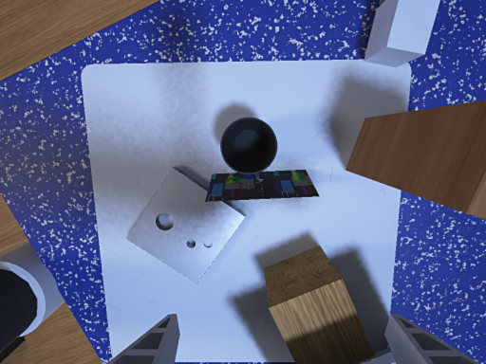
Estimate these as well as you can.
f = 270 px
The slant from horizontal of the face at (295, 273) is 90 degrees.
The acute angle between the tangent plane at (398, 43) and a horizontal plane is 1 degree.
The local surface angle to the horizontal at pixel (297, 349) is 0 degrees.
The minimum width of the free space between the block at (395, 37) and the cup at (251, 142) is 11.2 cm.
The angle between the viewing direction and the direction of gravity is 10 degrees.
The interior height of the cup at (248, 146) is 5.7 cm.
